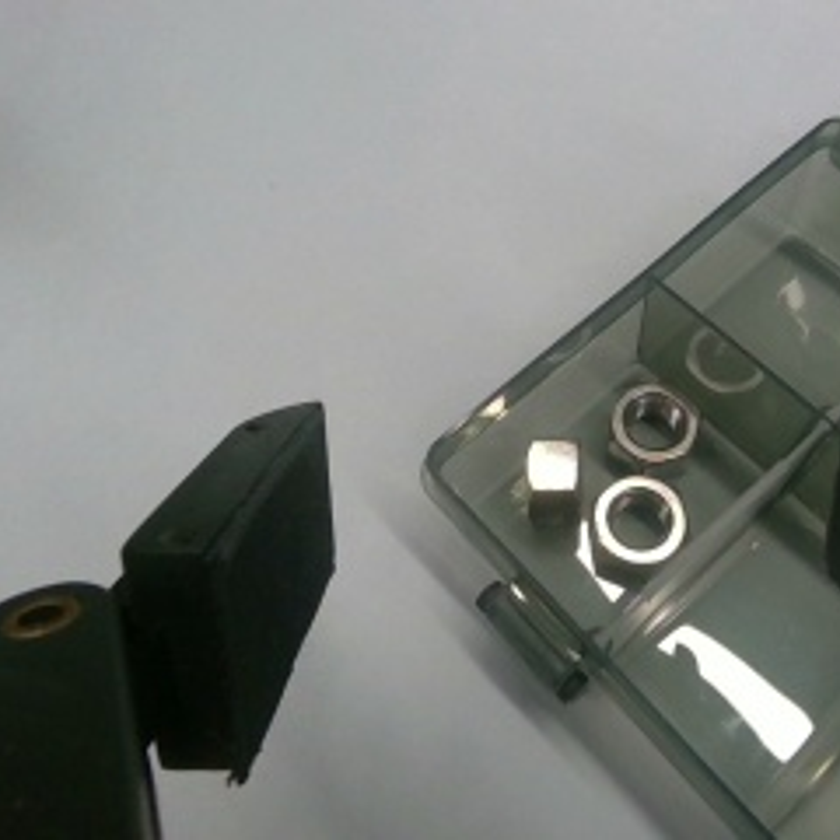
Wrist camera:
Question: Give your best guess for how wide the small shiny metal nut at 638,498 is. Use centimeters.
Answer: 2.1 centimetres.

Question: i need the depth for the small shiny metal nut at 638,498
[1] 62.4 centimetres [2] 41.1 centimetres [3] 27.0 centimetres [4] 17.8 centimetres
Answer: [4]

